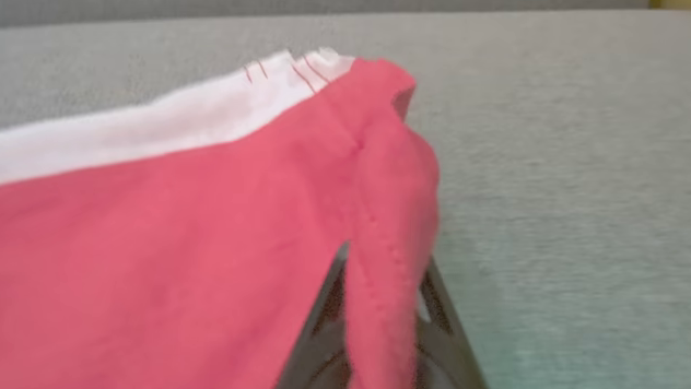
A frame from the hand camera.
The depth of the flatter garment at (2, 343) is 0.133 m.
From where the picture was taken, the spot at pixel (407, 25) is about 0.233 m away.
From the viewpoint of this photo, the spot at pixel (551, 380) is 0.128 m away.
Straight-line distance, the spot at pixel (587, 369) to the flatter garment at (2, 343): 0.144 m.
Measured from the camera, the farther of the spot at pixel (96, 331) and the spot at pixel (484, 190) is the spot at pixel (484, 190).
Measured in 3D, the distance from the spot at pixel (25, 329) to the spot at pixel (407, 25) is 0.179 m.
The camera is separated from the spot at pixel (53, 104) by 0.201 m.
